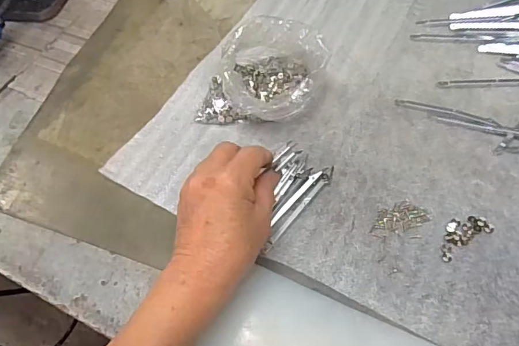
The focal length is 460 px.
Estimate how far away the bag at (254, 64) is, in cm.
41.8
